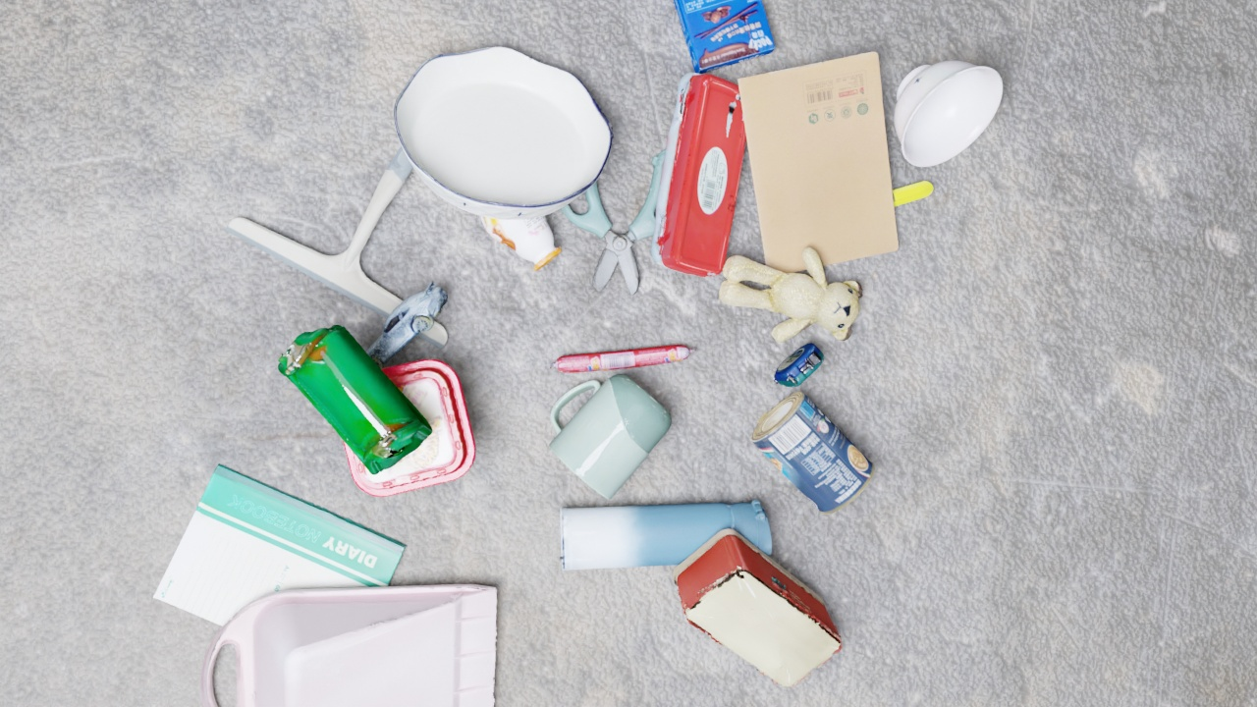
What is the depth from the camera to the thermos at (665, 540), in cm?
93.2
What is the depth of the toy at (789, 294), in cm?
93.4
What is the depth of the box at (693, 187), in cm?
92.3
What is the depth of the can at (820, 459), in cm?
93.7
